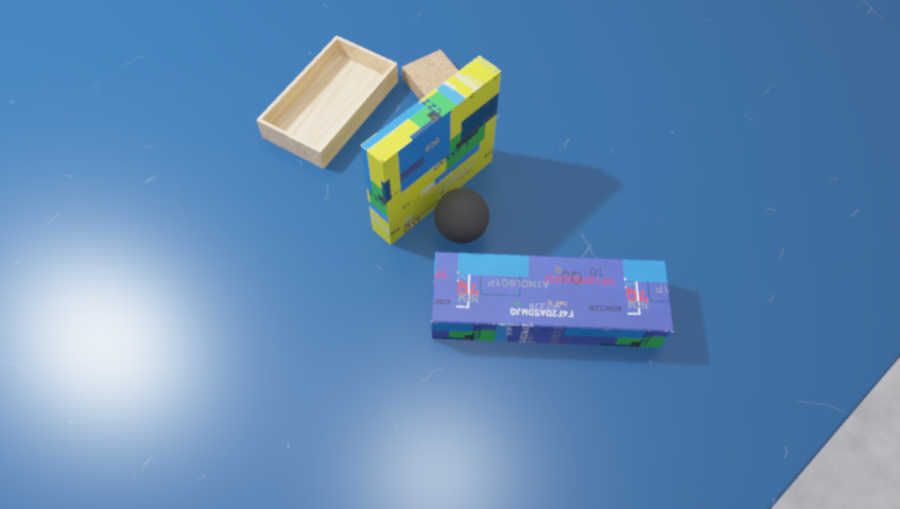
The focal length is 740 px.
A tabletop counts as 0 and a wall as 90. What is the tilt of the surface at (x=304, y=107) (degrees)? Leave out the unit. 0
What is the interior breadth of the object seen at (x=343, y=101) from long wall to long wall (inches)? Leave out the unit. 2
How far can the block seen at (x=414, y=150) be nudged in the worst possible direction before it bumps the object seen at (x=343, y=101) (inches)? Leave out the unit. 3
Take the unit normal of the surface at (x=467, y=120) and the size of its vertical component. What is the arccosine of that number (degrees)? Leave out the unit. 90
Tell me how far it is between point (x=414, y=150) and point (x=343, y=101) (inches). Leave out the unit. 6
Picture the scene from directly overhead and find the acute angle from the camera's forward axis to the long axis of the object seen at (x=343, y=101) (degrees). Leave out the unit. 29
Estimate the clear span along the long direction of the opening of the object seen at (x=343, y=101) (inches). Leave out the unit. 4
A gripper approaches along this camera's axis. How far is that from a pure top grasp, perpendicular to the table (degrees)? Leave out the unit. 30
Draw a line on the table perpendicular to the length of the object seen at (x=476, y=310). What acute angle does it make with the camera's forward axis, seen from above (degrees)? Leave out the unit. 2
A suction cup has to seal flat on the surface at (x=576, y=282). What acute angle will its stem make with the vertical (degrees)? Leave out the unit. 0
